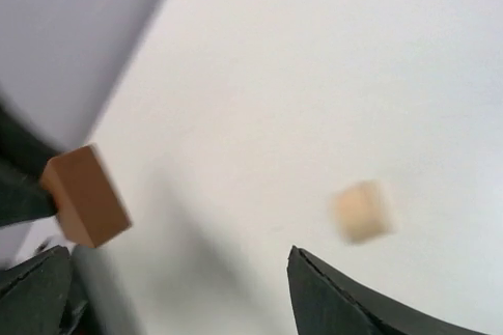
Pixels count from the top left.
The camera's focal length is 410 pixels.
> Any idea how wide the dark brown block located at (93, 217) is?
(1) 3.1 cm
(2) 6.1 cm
(1)
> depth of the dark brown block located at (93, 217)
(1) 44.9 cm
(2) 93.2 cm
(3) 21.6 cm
(3)
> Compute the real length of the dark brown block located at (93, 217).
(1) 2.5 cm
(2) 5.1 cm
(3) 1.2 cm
(2)
